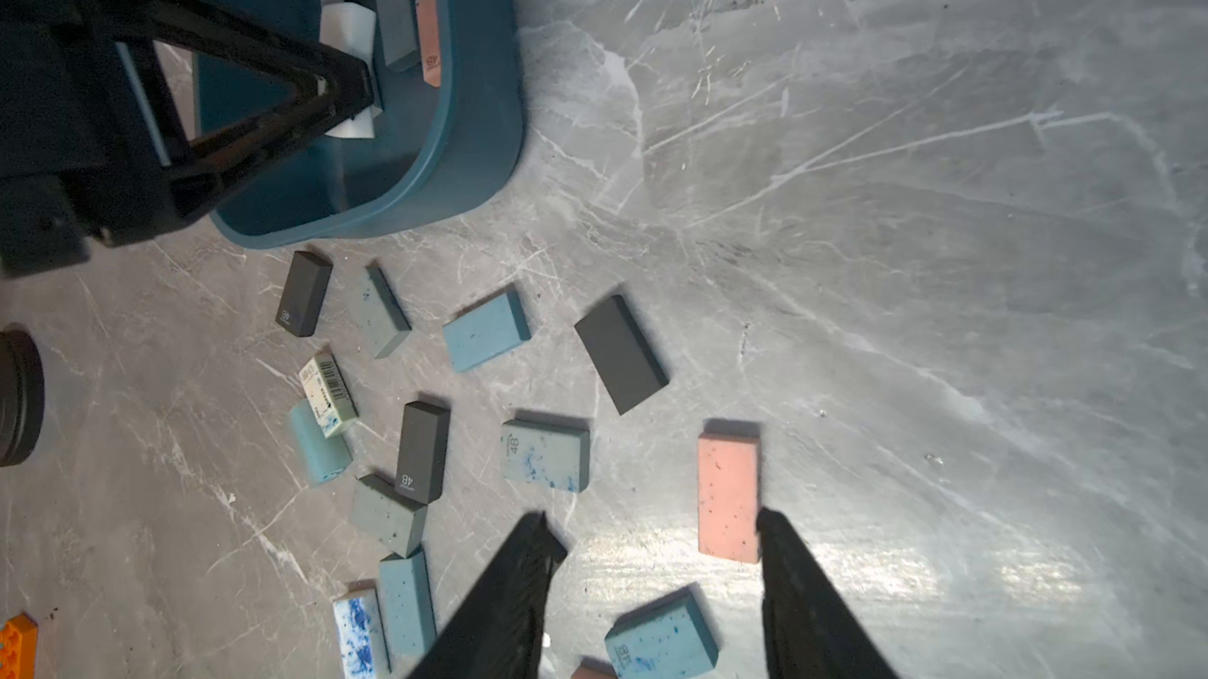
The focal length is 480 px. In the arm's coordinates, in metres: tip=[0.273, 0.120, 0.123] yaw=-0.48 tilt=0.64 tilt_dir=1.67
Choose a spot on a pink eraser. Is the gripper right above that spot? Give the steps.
Pink eraser: pixel (730, 493)
Going straight down, the gripper lands at: (756, 415)
Gap right in the picture: about -0.008 m
Gap up in the picture: about -0.028 m
Picture right, in the arm's axes = (cos(yaw), sin(yaw)) = (cos(-0.48), sin(-0.48)) = (0.887, -0.462)
Picture up, in the arm's axes = (-sin(yaw), cos(yaw)) = (0.462, 0.887)
Move = gap right * picture right + gap up * picture up = -0.008 * (0.887, -0.462) + (-0.028) * (0.462, 0.887) = (-0.020, -0.021) m
Goal = tip + move = (0.273, 0.120) + (-0.020, -0.021) = (0.253, 0.099) m
Distance to move = sqrt((-0.020)^2 + (-0.021)^2) = 0.029 m
Lined up (within 0.02 m)? 0.029 >= 0.02, so no
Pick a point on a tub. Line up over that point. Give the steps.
Tub: pixel (475, 77)
Going straight down, the gripper lands at: (756, 415)
Gap right in the picture: about -0.106 m
Gap up in the picture: about 0.130 m
Picture right, in the arm's axes = (cos(yaw), sin(yaw)) = (cos(-0.48), sin(-0.48)) = (0.887, -0.462)
Picture up, in the arm's axes = (-sin(yaw), cos(yaw)) = (0.462, 0.887)
Move = gap right * picture right + gap up * picture up = -0.106 * (0.887, -0.462) + 0.130 * (0.462, 0.887) = (-0.034, 0.164) m
Goal = tip + move = (0.273, 0.120) + (-0.034, 0.164) = (0.239, 0.284) m
Distance to move = sqrt((-0.034)^2 + 0.164^2) = 0.167 m
Lined up already (within 0.02 m)? 0.167 >= 0.02, so no
